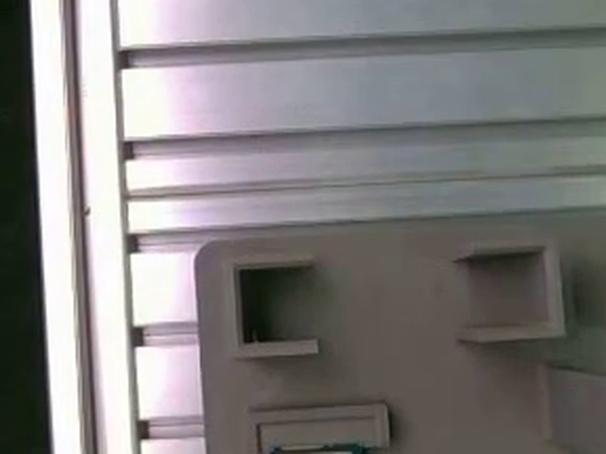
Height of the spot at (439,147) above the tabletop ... 0.0 cm.
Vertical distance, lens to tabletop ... 35.6 cm.
